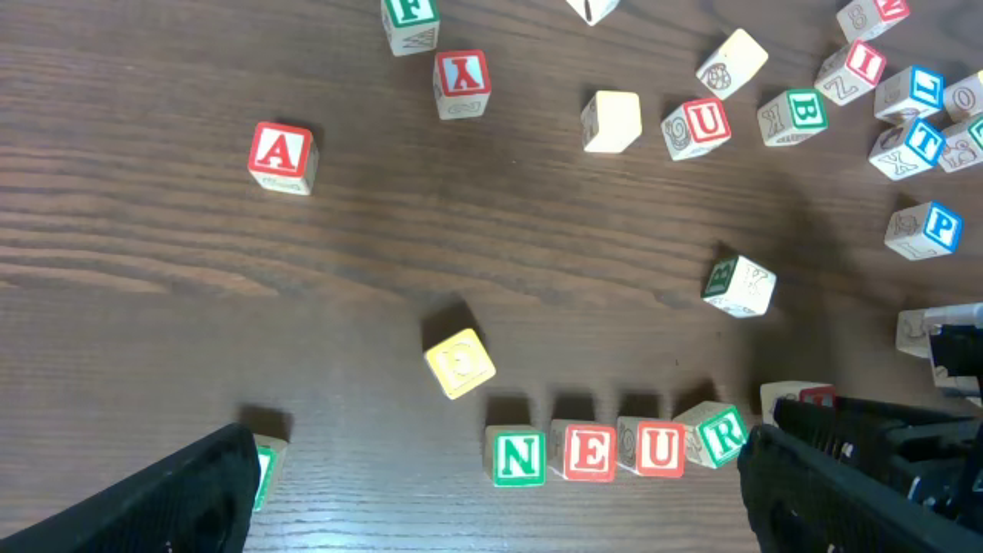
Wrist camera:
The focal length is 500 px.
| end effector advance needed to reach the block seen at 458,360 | 15.9 cm |
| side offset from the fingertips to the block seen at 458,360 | 2.0 cm left |
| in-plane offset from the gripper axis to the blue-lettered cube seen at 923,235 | 31.0 cm right, then 5.8 cm down |
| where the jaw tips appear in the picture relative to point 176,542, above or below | above |
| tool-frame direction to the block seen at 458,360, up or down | down |
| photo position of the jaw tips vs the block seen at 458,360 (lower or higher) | lower |
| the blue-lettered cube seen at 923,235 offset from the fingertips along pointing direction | 26.4 cm |
